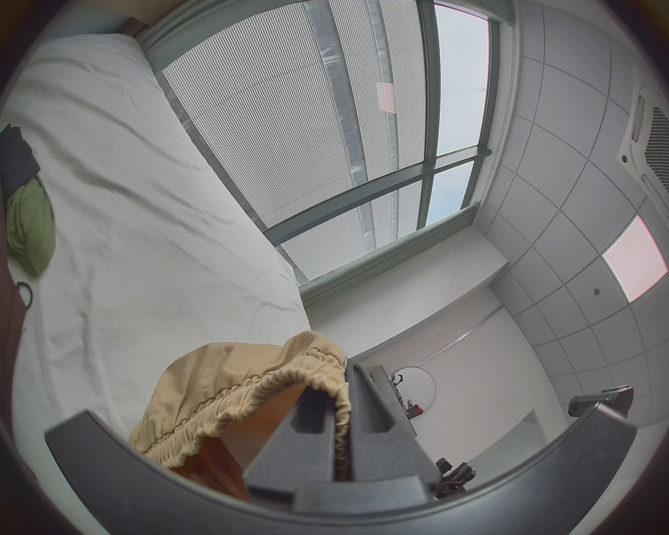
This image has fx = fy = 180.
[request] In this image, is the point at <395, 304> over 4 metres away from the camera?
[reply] No
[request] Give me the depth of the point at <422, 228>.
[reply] 2.08 metres
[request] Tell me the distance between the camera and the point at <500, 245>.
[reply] 2.05 metres
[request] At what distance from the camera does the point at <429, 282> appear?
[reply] 2.17 metres
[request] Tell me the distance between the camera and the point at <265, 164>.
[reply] 1.09 metres
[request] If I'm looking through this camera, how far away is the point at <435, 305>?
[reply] 2.02 metres
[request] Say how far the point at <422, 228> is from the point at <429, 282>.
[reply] 0.69 metres
